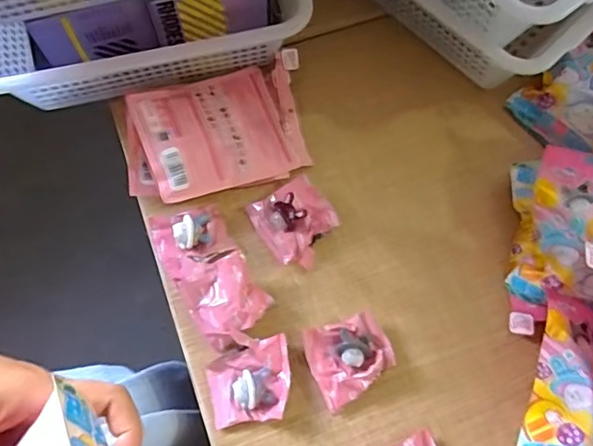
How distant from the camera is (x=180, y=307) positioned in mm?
535

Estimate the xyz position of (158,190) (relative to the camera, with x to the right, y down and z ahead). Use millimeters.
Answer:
(-138, -33, 543)

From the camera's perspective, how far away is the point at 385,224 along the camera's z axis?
576 millimetres

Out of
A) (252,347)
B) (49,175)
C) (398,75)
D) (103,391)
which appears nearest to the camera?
(103,391)

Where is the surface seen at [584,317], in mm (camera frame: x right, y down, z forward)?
(262, 86, 492)

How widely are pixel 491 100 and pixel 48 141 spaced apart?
47.02 inches

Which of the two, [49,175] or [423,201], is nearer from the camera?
[423,201]

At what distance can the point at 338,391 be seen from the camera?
50.1 cm

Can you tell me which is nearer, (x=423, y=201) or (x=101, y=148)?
(x=423, y=201)

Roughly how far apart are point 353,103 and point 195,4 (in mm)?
204

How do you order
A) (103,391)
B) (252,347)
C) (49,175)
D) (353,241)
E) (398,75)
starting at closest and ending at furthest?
(103,391)
(252,347)
(353,241)
(398,75)
(49,175)

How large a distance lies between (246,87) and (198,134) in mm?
86

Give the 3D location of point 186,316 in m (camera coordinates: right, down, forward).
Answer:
(-0.108, 0.092, 0.531)

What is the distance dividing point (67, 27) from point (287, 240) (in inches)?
11.61

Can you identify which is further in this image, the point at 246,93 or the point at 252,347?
the point at 246,93

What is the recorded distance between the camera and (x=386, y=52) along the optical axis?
65.1 cm

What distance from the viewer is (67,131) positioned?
1.417 meters

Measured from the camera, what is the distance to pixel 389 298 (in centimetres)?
54.9

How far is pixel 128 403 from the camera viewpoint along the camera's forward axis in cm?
28.2

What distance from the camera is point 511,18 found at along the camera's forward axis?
0.487m

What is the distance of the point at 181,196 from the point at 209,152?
0.054 m

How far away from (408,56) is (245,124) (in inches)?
8.85

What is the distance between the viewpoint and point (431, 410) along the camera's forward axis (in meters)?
0.511
